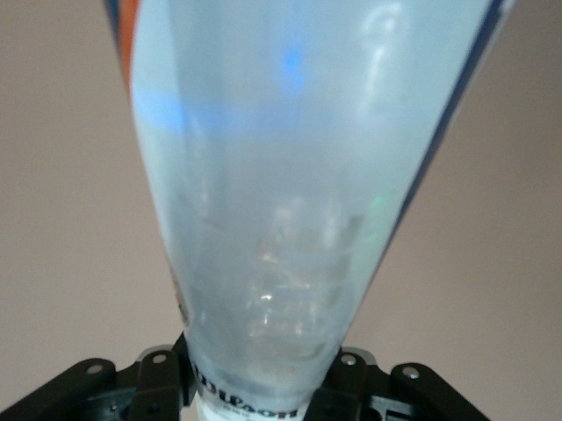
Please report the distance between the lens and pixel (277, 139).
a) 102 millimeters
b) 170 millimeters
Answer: b)
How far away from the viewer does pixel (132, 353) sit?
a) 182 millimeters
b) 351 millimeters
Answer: b)
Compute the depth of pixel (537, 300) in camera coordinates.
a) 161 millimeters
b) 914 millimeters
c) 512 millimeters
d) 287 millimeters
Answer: d)
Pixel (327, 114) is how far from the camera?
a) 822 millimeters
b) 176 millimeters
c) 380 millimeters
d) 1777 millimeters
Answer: b)
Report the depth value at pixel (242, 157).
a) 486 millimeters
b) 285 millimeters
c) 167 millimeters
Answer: c)
